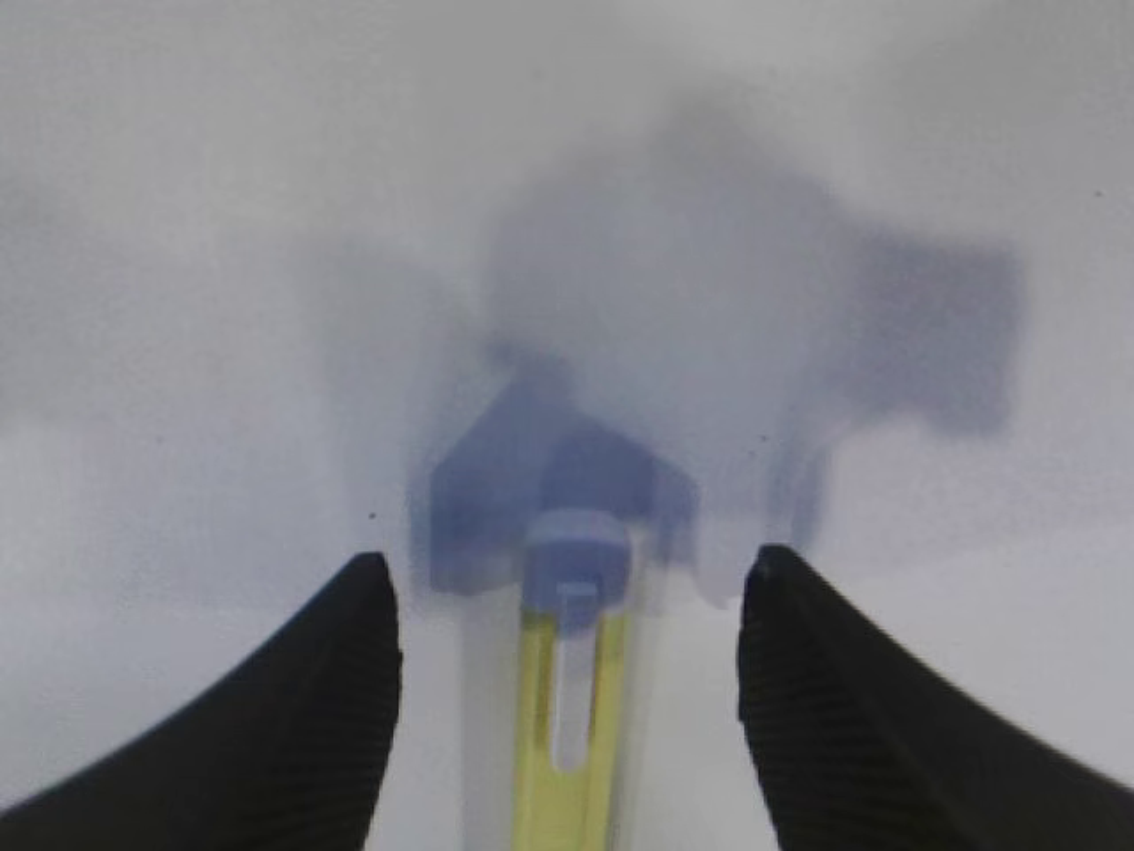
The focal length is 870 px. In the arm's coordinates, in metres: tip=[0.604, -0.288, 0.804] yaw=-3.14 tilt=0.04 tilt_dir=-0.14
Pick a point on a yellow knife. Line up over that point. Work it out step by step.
Yellow knife: at (578, 727)
Spot straight below the gripper: (561, 574)
Error right in the image ≈ 0.003 m
Error up in the image ≈ -0.021 m
Image right, in the arm's axes = (cos(yaw), sin(yaw)) = (cos(-3.14), sin(-3.14)) = (-1.000, -0.002)
Image up, in the arm's axes = (-sin(yaw), cos(yaw)) = (0.002, -1.000)
Move = error right × image right + error up × image up = 0.003 × (-1.000, -0.002) + (-0.021) × (0.002, -1.000) = (-0.003, 0.021) m
Target = tip + move = (0.604, -0.288) + (-0.003, 0.021) = (0.601, -0.267) m
Length of the move = √((-0.003)² + 0.021²) = 0.021 m
Lined up before moving (within 0.02 m)? 0.021 ≥ 0.02, so no
